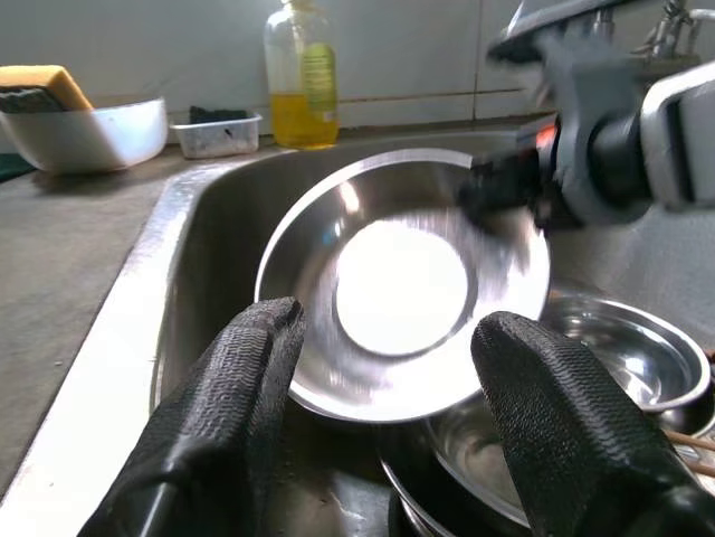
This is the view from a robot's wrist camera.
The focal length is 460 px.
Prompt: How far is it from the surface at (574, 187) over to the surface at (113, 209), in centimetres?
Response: 28.9 cm

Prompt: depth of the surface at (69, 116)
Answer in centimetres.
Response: 36.0 cm

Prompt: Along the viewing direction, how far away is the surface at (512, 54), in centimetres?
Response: 22.5 cm

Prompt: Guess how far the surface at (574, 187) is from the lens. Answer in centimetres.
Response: 20.2 cm

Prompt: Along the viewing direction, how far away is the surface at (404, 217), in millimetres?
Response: 311 mm

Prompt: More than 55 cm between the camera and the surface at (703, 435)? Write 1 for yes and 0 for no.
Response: 0

